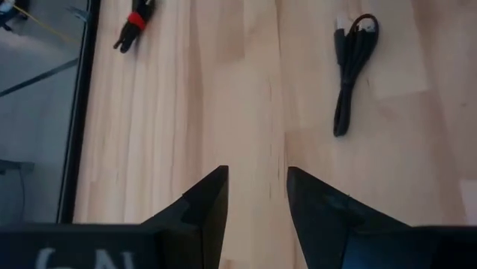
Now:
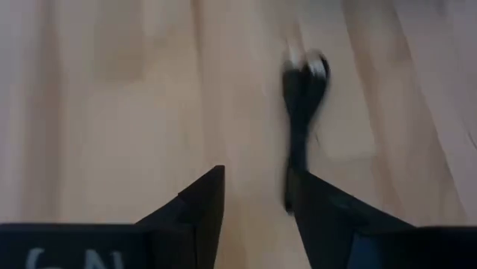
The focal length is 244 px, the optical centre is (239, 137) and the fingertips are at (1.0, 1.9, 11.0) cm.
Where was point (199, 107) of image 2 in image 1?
[279, 75]
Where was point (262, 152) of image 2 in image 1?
[322, 101]
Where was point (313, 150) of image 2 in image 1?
[363, 95]
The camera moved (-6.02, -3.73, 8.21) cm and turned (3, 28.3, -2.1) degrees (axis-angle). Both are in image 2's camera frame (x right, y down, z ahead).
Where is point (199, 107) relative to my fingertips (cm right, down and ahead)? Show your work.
In image 1: (279, 75)
Lens distortion: small
Corrected for the turn = (279, 75) rotated by (-3, -28.3, 2.1) degrees = (157, 86)
Disparity in x = 157 − 199 = -42 px
Pixels from centre = 157 − 239 = -82 px
Depth = (focal length × move right − pixels from centre × move ahead) / disparity = (244 × (-6.02) − (-82) × 8.21) / (-42) = (-1468.88 − (-673.22)) / (-42) = -795.66 / (-42) = 18.9 cm
Right of the camera = (x − centre x) × depth / focal length = (199 − 239) × 18.9 / 244 = -3.1 cm
Down from the camera = (y − centre y) × depth / focal length = (107 − 137) × 18.9 / 244 = -2.3 cm
Offset = (right, down, depth) − fingertips = (-3.1, -2.3, 18.9) − (1.0, 1.9, 11.0) = (-4.1, -4.2, 7.9) cm
Is that point where the fingertips would close? no
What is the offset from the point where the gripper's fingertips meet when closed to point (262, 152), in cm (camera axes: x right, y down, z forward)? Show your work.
In image 1: (322, 101)
Lens distortion: small
Corrected for the turn = (322, 101) rotated by (-3, -28.3, 2.1) degrees = (199, 116)
Disparity in x = 199 − 262 = -63 px
Pixels from centre = 199 − 239 = -40 px
Depth = (focal length × move right − pixels from centre × move ahead) / disparity = (244 × (-6.02) − (-40) × 8.21) / (-63) = (-1468.88 − (-328.4)) / (-63) = -1140.48 / (-63) = 18.1 cm
Right of the camera = (x − centre x) × depth / focal length = (262 − 239) × 18.1 / 244 = 1.7 cm
Down from the camera = (y − centre y) × depth / focal length = (152 − 137) × 18.1 / 244 = 1.1 cm
Offset = (right, down, depth) − fingertips = (1.7, 1.1, 18.1) − (1.0, 1.9, 11.0) = (0.7, -0.8, 7.1) cm
Is that point where the fingertips would close? no
